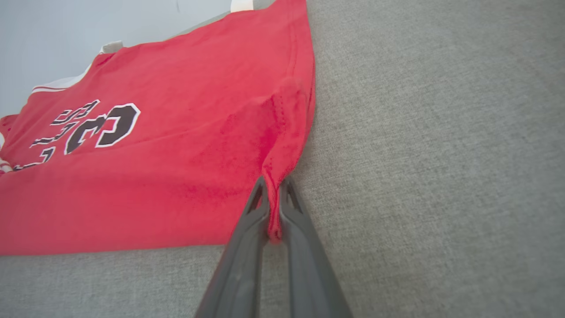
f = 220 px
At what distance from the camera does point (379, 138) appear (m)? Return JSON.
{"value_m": 0.111}
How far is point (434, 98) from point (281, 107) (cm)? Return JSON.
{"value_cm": 8.3}
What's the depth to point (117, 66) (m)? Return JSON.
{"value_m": 0.250}
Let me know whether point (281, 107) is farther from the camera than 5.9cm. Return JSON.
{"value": true}
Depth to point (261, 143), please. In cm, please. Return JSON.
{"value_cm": 12.2}
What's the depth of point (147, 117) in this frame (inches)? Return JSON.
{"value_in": 6.7}
